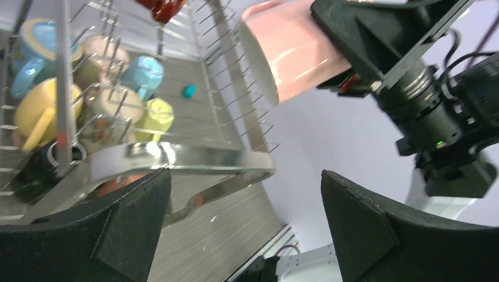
Q: Suppose you trimmed away the right half of the picture. Would most of the light blue cup @ (33, 64) remain? Return JSON.
A: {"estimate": "yes"}
Q: Which way do you tap the pale pink cup @ (293, 57), right or left in this view, to open the gap between it and the light blue cup @ (33, 64)? Return JSON.
A: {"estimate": "right"}
